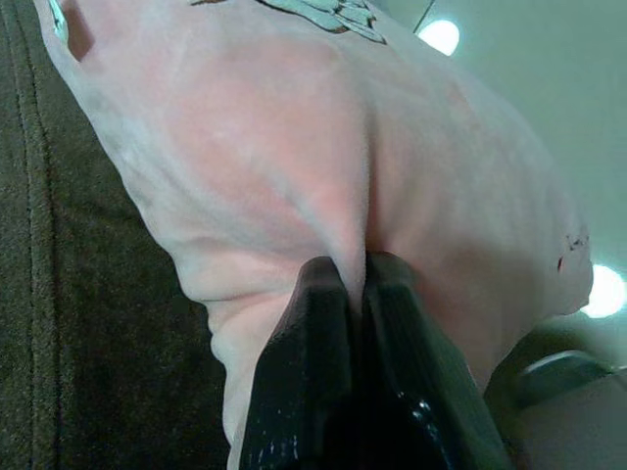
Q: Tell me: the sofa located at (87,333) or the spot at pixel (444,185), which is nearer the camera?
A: the spot at pixel (444,185)
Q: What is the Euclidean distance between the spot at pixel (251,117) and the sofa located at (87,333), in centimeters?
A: roughly 13.0 cm
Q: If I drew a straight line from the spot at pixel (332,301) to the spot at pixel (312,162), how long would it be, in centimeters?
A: roughly 3.7 cm
